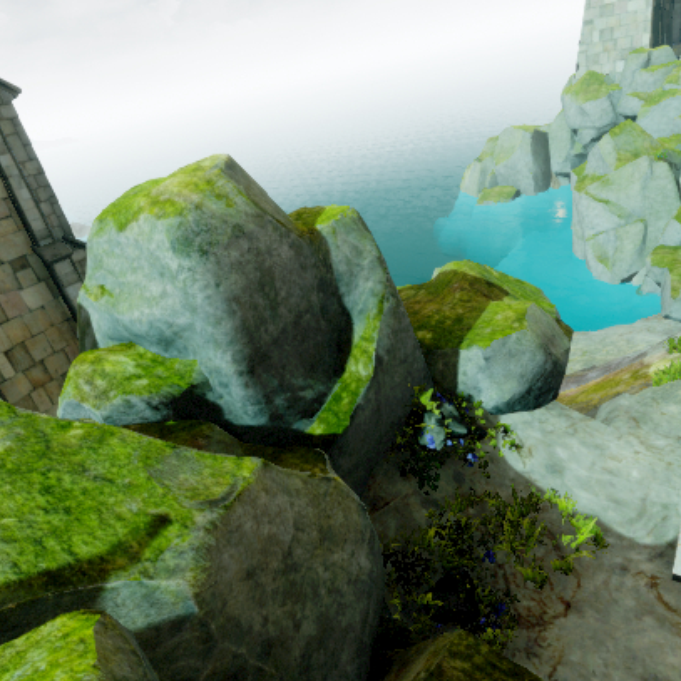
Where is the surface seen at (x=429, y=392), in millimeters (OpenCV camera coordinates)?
(1257, 723, 7435)

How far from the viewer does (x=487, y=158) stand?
50210 mm

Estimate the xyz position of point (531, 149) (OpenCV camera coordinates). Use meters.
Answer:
(16.64, -16.55, 45.66)

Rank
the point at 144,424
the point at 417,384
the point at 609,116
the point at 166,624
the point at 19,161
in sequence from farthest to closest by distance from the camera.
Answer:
the point at 609,116 → the point at 19,161 → the point at 417,384 → the point at 144,424 → the point at 166,624

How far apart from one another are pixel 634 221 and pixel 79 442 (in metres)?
31.6

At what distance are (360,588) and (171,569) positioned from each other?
5.62ft

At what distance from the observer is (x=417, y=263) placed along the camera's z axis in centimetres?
6789

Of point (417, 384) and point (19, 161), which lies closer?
point (417, 384)

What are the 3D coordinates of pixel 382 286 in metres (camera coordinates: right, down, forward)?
(0.56, -0.70, 6.93)

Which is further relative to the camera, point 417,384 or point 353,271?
point 417,384

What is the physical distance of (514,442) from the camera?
25.1 feet

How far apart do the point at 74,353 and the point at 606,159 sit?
28869 millimetres

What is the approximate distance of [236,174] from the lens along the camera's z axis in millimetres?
6265

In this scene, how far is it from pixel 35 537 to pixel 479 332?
636cm

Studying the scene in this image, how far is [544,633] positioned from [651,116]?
44197 millimetres

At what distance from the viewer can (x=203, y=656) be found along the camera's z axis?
10.5 ft

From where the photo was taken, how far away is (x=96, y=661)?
2.07 meters

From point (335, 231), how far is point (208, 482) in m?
3.82

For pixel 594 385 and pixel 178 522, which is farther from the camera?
pixel 594 385

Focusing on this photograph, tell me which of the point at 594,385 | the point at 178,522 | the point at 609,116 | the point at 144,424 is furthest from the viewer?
the point at 609,116

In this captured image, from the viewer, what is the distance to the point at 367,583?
175 inches

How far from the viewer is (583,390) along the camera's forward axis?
44.5 ft

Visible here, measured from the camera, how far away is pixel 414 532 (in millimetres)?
6442
